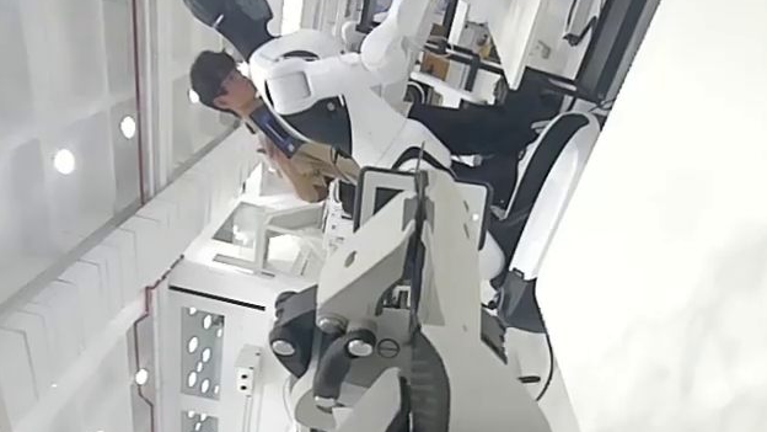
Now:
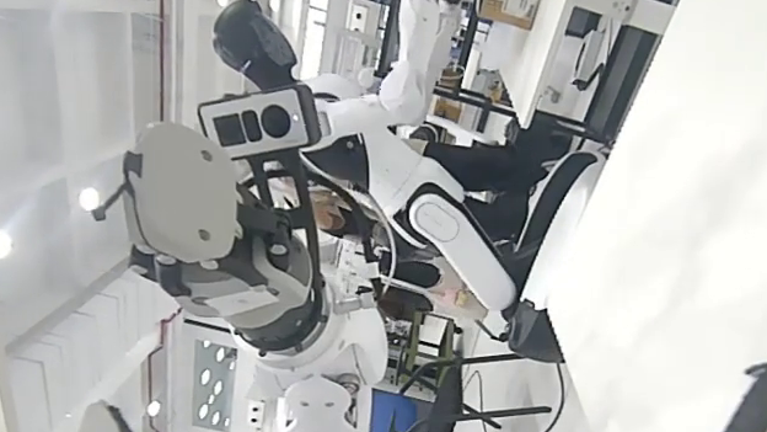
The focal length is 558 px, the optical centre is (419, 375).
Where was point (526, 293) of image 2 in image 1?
[515, 262]
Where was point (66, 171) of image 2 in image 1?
[39, 132]
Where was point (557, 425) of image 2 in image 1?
[545, 395]
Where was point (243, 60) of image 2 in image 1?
[215, 15]
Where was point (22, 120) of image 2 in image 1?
out of view
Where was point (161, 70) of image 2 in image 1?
[135, 22]
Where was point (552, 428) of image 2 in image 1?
[541, 398]
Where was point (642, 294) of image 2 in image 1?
[635, 290]
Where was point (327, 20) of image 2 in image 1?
out of view
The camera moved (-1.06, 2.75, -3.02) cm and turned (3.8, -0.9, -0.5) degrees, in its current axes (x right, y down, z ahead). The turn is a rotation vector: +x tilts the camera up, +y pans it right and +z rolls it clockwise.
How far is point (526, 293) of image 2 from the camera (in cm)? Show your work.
Same point in image 1: (515, 262)
Lens distortion: small
Corrected for the turn = (515, 262) rotated by (-3.8, 0.9, 0.5) degrees = (524, 301)
Shift in y = 301 - 293 = 8 px, too small to triangulate
Depth ≈ 189.6 cm
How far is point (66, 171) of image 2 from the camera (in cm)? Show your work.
Same point in image 1: (39, 132)
Lens distortion: too large to triangulate
Depth ≈ 436.0 cm
